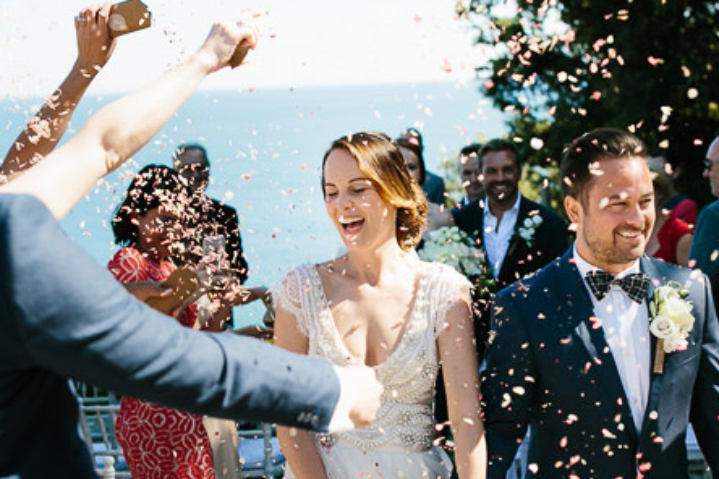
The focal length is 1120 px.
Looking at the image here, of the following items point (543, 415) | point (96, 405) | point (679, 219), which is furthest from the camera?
point (679, 219)

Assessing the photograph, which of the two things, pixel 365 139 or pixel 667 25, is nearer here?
pixel 365 139

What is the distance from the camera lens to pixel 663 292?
3.26m

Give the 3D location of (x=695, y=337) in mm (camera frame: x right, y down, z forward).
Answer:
(1011, 293, 3321)

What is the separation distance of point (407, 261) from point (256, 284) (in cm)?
244

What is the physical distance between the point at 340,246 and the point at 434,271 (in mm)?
456

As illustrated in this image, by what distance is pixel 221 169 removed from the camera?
19.9 ft

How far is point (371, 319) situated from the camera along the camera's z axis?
11.9ft

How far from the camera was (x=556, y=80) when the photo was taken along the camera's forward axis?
1231 cm

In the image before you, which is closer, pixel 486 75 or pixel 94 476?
pixel 94 476

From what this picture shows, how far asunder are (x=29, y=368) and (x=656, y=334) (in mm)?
2045

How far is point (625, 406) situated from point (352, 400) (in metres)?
1.72

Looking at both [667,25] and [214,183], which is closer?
[214,183]

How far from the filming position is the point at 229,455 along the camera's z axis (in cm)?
559

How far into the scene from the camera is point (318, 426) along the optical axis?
1.72 metres

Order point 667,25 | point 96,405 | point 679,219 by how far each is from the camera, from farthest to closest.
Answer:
point 667,25 → point 679,219 → point 96,405

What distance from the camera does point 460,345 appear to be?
3.51m

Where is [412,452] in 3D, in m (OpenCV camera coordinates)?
(0.17, 0.68, 3.57)

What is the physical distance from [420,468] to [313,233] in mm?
1071

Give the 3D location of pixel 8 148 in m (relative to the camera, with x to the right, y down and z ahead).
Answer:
(-0.78, -0.20, 2.57)

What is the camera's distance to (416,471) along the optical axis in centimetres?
355

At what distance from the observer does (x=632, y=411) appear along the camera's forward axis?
128 inches

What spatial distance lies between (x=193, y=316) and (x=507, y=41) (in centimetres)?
201
